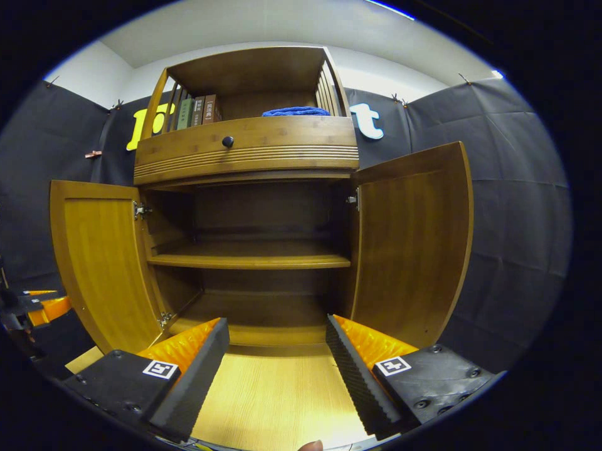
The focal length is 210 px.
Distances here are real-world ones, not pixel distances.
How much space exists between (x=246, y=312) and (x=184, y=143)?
2.175 ft

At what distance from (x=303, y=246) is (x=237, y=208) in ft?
1.059

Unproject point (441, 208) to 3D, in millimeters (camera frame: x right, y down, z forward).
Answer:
(163, -22, 189)

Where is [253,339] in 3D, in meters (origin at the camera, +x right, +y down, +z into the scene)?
(-0.134, 0.400, 0.511)

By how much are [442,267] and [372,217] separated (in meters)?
0.186

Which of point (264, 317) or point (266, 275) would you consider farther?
point (266, 275)

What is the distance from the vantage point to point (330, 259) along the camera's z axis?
479 mm

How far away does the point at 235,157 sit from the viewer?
37.8 centimetres

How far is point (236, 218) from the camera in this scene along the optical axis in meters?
0.756

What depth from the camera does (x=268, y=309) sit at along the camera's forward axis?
70.4 centimetres

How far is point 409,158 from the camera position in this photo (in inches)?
9.15

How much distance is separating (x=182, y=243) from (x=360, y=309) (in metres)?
0.617

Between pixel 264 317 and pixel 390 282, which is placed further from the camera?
pixel 264 317

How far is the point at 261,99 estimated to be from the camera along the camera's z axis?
721 mm

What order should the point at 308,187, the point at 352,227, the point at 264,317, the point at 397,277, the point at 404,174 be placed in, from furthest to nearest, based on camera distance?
the point at 308,187
the point at 264,317
the point at 352,227
the point at 397,277
the point at 404,174

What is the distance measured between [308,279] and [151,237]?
631 millimetres

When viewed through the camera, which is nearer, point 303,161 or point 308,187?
point 303,161

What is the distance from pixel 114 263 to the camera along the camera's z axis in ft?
0.908

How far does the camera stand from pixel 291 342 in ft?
1.658

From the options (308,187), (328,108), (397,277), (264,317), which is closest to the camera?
(397,277)

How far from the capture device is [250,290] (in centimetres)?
80.5

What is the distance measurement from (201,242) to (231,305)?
30.9 cm

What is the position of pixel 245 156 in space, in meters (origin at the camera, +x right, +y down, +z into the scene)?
(-0.111, -0.162, 0.381)
